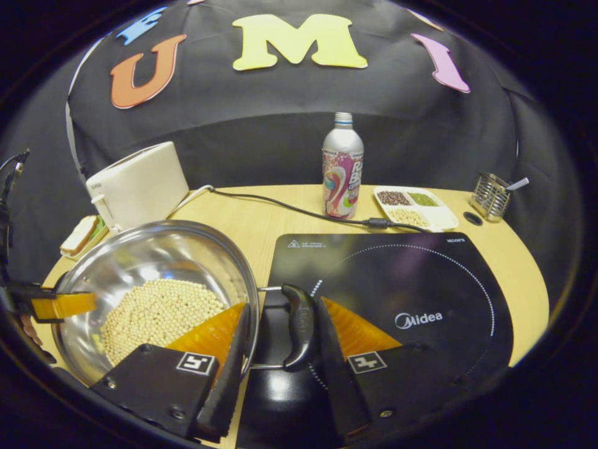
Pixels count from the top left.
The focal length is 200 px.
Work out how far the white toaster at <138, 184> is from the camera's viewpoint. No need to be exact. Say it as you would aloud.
Eleven inches
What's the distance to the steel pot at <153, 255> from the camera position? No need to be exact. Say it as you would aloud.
Eight inches
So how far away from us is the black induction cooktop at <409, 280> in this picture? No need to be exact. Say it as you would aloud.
Seven inches
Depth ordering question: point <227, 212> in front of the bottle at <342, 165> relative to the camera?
No
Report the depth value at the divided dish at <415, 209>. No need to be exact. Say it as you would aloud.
Fourteen inches
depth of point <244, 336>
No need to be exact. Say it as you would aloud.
Four inches
